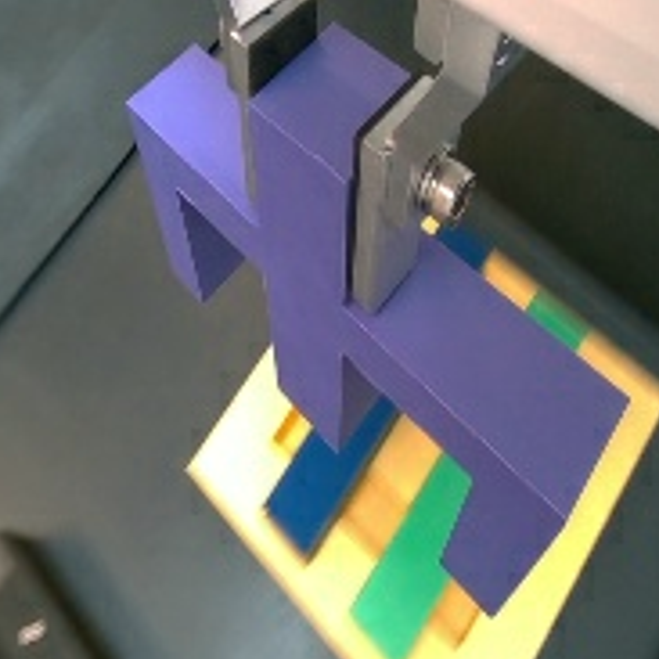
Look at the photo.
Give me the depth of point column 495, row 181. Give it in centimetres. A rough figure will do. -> 48 centimetres or so.
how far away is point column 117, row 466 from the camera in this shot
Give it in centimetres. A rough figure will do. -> Roughly 45 centimetres from the viewpoint.
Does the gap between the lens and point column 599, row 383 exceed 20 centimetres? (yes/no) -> No.
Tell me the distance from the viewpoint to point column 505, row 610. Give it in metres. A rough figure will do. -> Around 0.35 metres.
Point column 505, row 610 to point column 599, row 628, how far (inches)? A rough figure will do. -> Just about 4 inches.
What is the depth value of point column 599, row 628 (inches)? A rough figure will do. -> The camera is 15 inches from point column 599, row 628.
